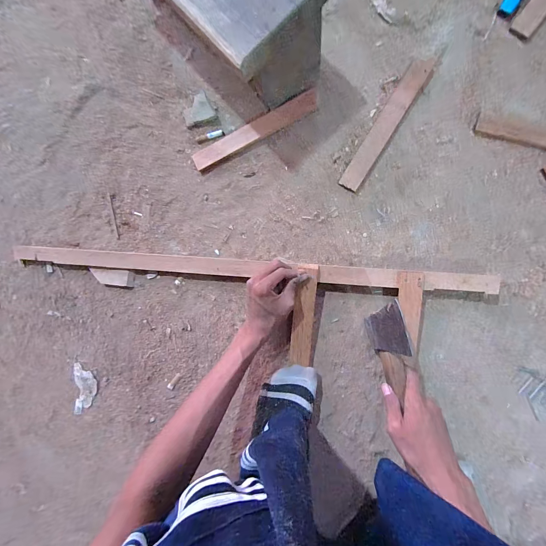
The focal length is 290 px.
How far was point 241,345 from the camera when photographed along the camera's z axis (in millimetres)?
445

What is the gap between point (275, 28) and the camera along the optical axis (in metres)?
0.38

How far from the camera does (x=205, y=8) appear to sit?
15.24 inches

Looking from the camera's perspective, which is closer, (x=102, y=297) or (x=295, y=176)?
(x=295, y=176)

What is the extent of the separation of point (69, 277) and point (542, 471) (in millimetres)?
920

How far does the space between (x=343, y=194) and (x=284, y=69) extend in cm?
23.3

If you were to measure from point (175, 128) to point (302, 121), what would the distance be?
0.25 m

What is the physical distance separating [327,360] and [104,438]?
46.0cm

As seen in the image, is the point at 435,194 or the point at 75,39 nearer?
the point at 435,194

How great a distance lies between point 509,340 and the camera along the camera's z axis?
470 mm

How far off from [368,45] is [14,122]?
0.73 meters

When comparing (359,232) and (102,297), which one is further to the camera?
(102,297)

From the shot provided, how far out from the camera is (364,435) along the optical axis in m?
0.50

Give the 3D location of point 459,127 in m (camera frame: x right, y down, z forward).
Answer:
(0.323, -0.251, 0.481)

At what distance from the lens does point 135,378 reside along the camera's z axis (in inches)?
22.18

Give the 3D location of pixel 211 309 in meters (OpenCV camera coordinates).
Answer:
(-0.115, 0.069, 0.540)

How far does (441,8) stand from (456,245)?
1.371ft

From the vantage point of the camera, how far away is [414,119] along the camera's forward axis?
0.49 m

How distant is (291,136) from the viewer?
1.688 feet

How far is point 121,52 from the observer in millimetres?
573

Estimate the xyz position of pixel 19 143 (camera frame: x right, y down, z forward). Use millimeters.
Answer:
(-528, -270, 597)
